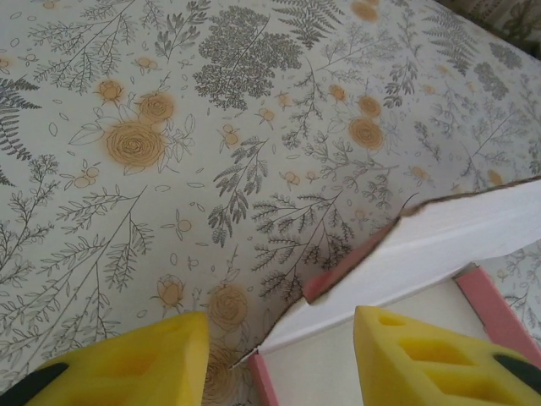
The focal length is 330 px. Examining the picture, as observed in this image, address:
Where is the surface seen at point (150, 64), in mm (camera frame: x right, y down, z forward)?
(-111, -125, 295)

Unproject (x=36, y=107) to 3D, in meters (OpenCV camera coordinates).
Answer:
(-0.178, -0.072, 0.245)

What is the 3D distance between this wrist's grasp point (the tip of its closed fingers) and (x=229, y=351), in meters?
0.135

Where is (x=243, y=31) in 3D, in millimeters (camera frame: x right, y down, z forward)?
(-32, -185, 352)

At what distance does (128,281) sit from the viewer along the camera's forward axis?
0.211 metres

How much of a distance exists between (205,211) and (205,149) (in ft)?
0.184

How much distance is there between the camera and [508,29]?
566 millimetres

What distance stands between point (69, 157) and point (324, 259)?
8.01 inches

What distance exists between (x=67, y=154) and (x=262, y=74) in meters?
0.193

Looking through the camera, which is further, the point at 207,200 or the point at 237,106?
the point at 237,106

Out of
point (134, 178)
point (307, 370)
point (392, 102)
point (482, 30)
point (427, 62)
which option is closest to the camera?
point (307, 370)

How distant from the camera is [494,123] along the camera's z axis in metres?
0.414

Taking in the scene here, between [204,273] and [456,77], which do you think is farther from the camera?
[456,77]

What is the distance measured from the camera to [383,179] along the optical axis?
31.6 cm

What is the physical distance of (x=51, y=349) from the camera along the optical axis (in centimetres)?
18.4

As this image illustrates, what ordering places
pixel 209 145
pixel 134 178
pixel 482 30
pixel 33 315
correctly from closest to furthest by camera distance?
pixel 33 315, pixel 134 178, pixel 209 145, pixel 482 30

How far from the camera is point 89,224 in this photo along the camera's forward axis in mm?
219

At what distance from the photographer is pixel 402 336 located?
0.237 feet

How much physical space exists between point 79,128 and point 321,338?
23.7cm

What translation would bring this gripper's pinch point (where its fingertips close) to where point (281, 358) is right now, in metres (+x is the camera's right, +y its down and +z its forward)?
(0.003, 0.068, 0.123)

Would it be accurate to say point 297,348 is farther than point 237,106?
No

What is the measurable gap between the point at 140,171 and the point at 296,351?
0.562 ft

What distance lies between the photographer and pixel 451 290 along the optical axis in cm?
27.8

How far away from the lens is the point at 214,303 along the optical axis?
0.724ft

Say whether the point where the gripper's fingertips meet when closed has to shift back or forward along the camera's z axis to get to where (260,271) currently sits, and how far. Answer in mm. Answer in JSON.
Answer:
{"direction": "forward", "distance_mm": 147}

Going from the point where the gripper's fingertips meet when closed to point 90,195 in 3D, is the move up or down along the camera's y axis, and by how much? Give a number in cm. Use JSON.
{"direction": "up", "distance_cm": 4.0}

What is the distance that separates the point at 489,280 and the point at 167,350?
27.4cm
